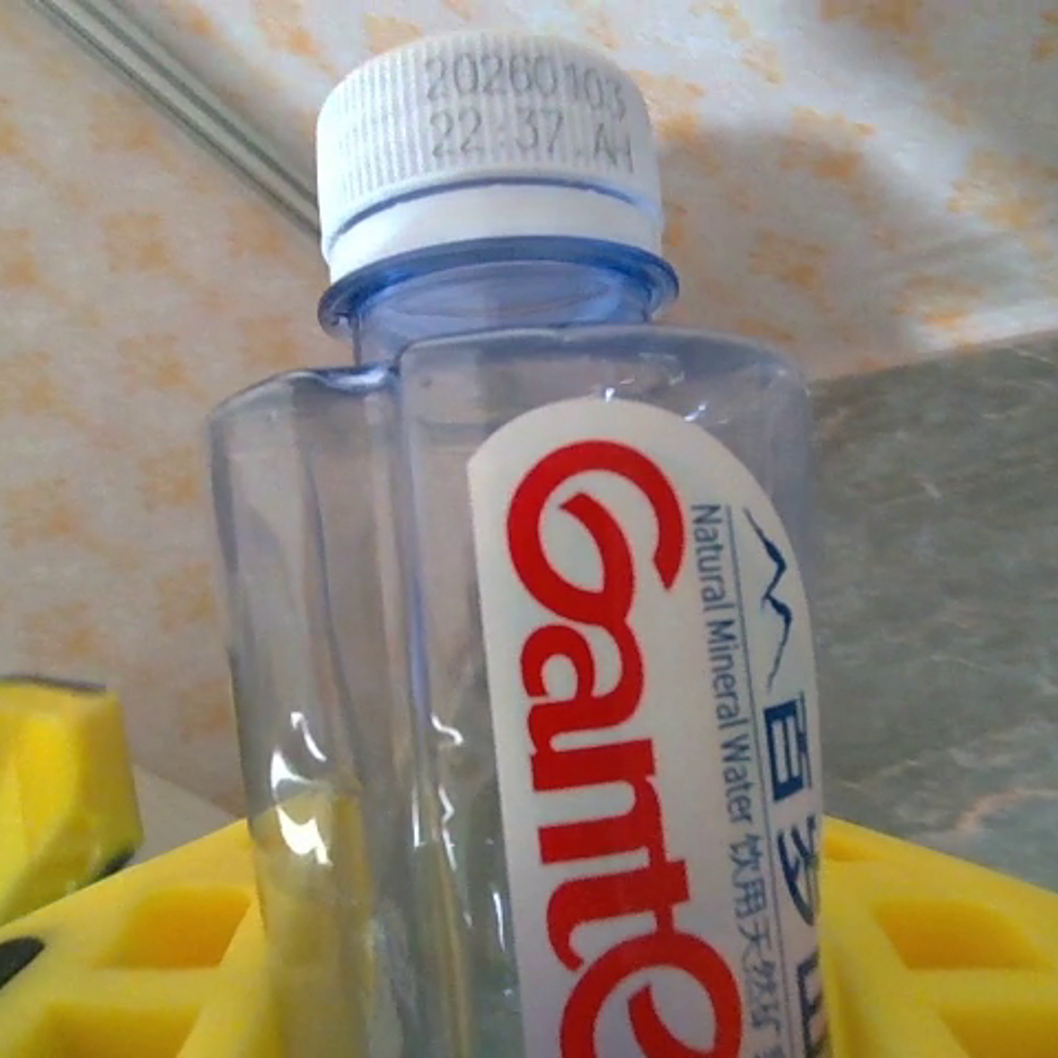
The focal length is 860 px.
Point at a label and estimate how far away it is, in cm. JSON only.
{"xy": [644, 611], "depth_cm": 5.4}
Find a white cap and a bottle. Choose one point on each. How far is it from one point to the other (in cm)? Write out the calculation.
White cap: at (459, 137), depth ≈ 6.8 cm
Bottle: at (516, 538), depth ≈ 5.3 cm
Offset across the image ≈ 3.2 cm
Depth offset = 6.8 - 5.3 = 1.5 cm
Total distance = sqrt(offset across the image^2 + depth offset^2) = sqrt(3.2^2 + 1.5^2) = 3.5 cm
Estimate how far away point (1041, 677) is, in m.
0.381
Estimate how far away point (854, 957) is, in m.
0.061
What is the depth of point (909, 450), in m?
0.518
